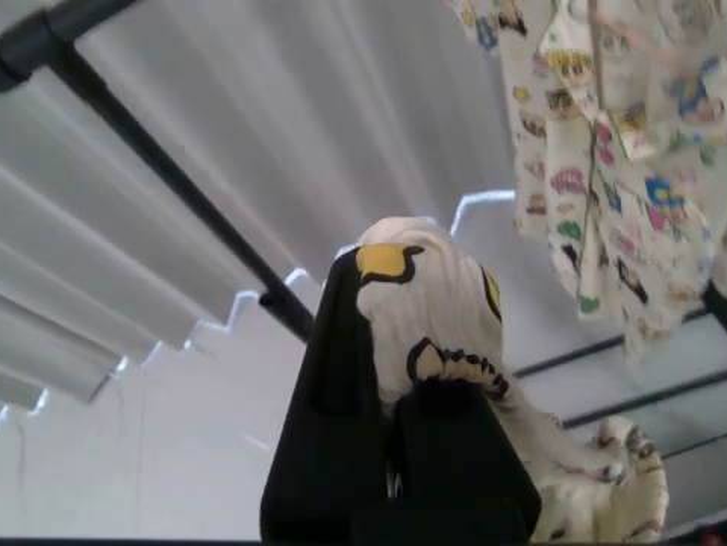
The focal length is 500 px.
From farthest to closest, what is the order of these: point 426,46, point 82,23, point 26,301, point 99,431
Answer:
point 99,431 > point 26,301 > point 426,46 > point 82,23

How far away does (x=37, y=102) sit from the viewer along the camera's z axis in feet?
3.071

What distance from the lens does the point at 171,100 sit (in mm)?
1015

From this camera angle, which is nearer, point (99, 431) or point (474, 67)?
point (474, 67)

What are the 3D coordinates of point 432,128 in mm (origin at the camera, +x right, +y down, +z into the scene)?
(170, -361, 1247)

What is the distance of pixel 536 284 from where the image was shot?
4.360ft

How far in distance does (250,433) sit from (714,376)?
1.131 metres

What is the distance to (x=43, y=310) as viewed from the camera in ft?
4.390

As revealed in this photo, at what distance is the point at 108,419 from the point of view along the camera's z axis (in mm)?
1594

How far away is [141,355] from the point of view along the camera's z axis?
1.645m

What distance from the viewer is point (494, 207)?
1.497 meters

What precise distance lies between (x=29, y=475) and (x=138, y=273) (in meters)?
0.897

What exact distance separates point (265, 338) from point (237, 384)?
165mm

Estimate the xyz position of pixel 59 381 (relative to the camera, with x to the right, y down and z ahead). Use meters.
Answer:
(-1.021, 0.365, 1.571)

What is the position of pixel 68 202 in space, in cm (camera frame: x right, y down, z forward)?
(-69.8, -16.7, 111.2)

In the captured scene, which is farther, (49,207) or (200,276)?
(200,276)

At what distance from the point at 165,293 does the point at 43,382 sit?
1.808 feet

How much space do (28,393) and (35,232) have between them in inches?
33.95

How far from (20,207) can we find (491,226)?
1231 mm

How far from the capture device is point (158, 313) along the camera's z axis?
59.50 inches

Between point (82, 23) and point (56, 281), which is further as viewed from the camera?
point (56, 281)

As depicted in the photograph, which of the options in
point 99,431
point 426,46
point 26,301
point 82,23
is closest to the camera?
point 82,23

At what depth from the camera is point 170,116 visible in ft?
3.415
